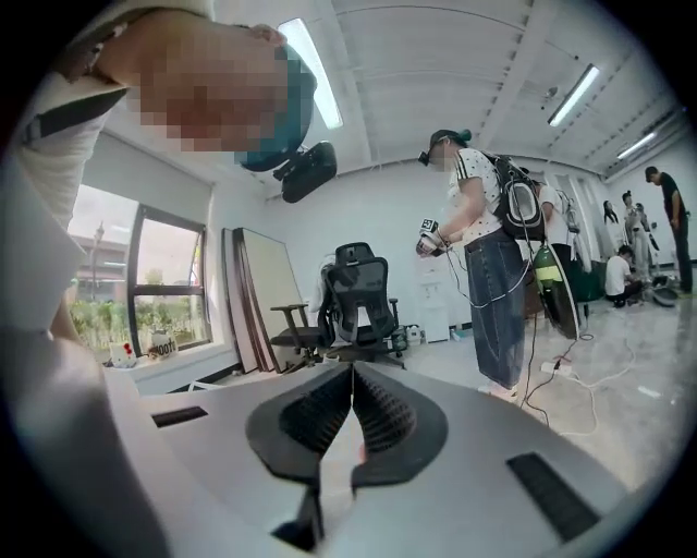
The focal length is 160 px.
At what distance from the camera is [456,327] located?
1998 mm

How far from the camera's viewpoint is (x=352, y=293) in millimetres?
1342

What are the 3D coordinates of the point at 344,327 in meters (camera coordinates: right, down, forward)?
(-0.054, 0.411, 1.362)

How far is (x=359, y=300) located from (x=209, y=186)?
2.630 meters

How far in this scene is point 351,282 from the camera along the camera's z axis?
1.333m

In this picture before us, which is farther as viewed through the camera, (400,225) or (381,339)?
(400,225)

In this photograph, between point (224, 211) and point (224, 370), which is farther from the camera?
point (224, 211)

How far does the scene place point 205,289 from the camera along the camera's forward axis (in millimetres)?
1585

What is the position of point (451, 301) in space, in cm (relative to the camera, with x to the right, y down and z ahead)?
(139.2, 30.8, 206.3)

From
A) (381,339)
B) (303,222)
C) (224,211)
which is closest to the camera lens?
(381,339)

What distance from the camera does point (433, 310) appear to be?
6.428 feet

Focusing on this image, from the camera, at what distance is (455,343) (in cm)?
163.1

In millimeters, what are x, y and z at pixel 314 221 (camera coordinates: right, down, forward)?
(-575, -896, 2453)

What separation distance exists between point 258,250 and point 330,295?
1.322 meters

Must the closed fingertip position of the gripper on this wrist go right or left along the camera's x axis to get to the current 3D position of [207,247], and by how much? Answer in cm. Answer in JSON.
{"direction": "left", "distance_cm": 177.6}

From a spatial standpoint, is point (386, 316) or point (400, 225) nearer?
point (386, 316)

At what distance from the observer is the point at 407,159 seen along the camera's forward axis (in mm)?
2190

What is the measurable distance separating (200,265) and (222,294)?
1.661 ft

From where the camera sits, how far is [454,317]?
205.0cm

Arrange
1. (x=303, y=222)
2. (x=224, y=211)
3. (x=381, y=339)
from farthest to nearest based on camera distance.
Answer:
(x=303, y=222), (x=224, y=211), (x=381, y=339)

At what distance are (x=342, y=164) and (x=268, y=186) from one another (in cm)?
142.1

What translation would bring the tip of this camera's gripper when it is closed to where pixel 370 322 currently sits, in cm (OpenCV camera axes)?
(16.3, 28.6, 115.8)

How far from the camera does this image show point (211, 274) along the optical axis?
1.597 meters

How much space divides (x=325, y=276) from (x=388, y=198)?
1629 mm

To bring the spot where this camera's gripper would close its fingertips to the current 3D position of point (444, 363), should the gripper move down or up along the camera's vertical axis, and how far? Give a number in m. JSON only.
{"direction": "down", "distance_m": 0.713}

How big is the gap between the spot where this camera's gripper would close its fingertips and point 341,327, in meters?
1.321

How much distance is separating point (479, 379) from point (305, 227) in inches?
108.34
